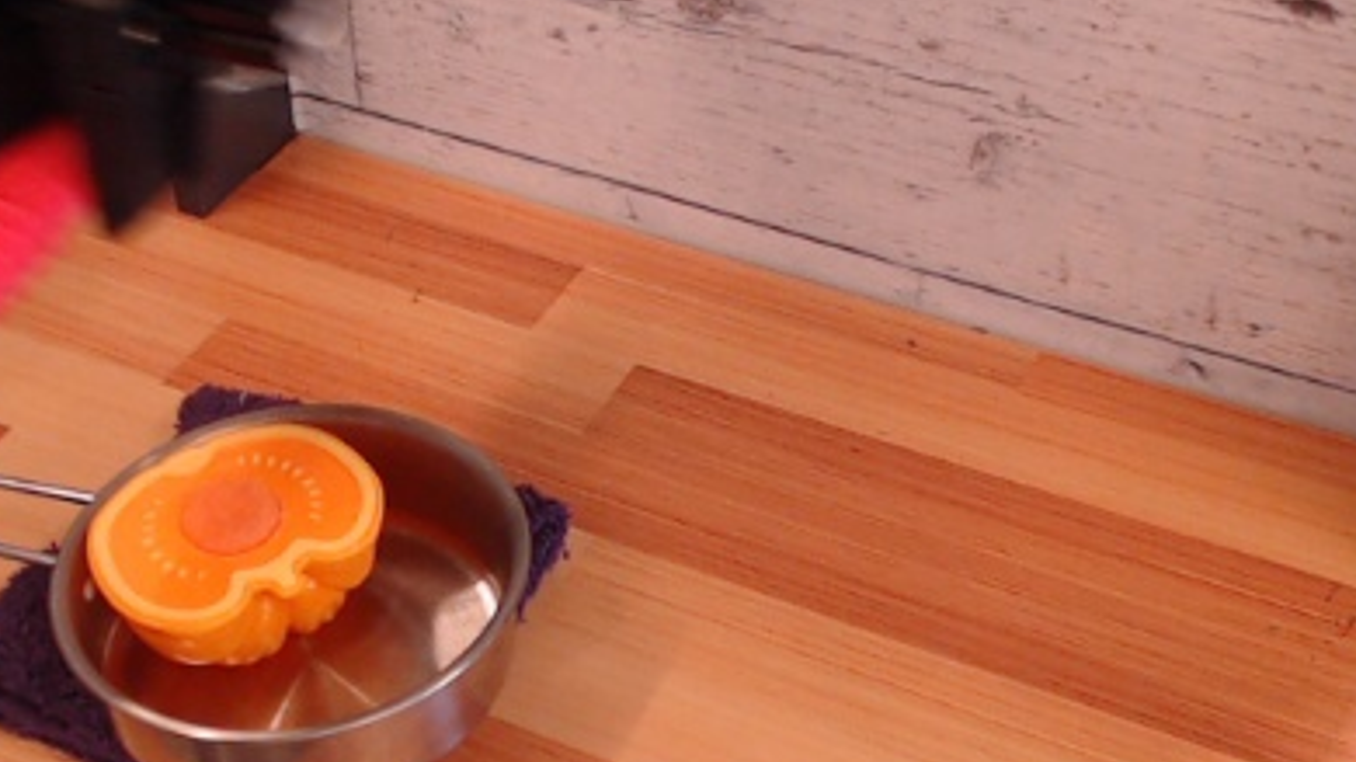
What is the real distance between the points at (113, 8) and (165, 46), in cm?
1.5
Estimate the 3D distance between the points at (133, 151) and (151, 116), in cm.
0.8
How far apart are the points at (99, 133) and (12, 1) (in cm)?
2.8
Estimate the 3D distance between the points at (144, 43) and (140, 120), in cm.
1.4
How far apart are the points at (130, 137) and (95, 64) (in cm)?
1.4
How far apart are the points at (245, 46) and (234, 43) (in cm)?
0.2
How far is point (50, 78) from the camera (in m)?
0.41
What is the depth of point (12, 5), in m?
0.38
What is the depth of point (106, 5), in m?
0.36
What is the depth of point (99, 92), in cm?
36.9
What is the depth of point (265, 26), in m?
0.36
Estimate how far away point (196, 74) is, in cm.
39.0
